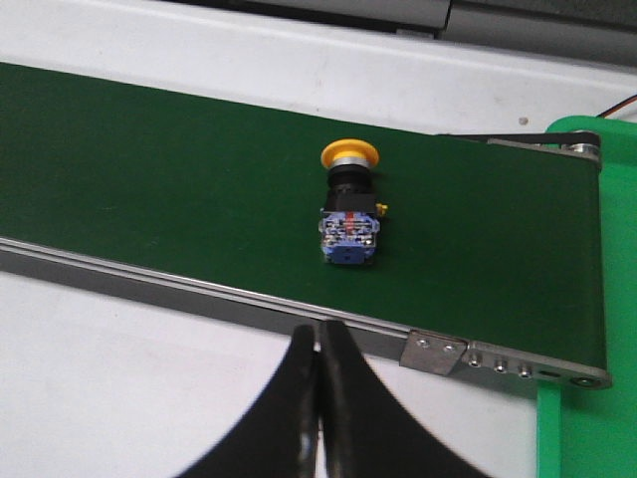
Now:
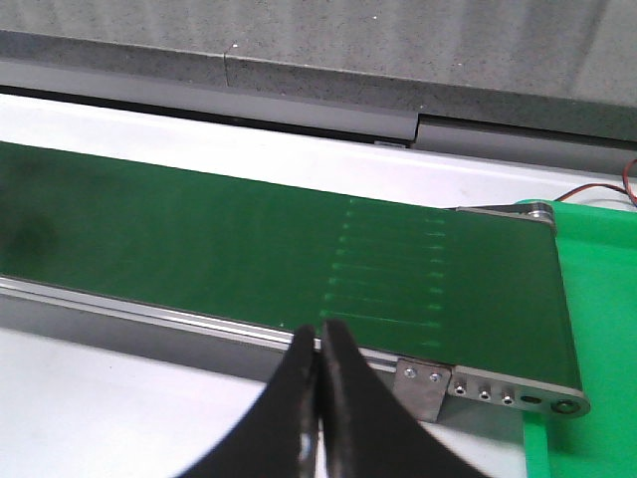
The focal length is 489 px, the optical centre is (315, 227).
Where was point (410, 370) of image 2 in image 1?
[423, 341]
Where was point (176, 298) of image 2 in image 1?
[175, 260]
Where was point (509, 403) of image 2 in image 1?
[525, 377]
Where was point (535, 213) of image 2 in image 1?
[580, 147]
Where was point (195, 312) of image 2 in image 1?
[196, 276]
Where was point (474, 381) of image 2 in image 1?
[490, 356]
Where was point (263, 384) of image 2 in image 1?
[272, 333]
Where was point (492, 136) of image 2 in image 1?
[537, 26]
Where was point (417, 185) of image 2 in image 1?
[443, 91]
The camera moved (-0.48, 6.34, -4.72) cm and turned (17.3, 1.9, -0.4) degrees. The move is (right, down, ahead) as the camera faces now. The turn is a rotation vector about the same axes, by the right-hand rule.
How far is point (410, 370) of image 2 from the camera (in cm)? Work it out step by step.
In image 1: (423, 341)
Lens distortion: small
Corrected for the turn = (423, 341) rotated by (-17.3, -1.9, 0.4) degrees = (417, 513)
Parallax in y = 513 - 370 = 143 px
Pixels from centre = 513 - 227 = 286 px
Depth = (focal length * move down - pixels from centre * move ahead) / parallax = (489 * 6.34 - 286 * (-4.72)) / 143 = (3100.26 - (-1349.92)) / 143 = 4450.18 / 143 = 31.1 cm
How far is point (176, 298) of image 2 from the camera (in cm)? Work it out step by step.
In image 1: (175, 260)
Lens distortion: small
Corrected for the turn = (175, 260) rotated by (-17.3, -1.9, 0.4) degrees = (146, 416)
Parallax in y = 416 - 298 = 118 px
Pixels from centre = 416 - 227 = 189 px
Depth = (focal length * move down - pixels from centre * move ahead) / parallax = (489 * 6.34 - 189 * (-4.72)) / 118 = (3100.26 - (-892.08)) / 118 = 3992.34 / 118 = 33.8 cm
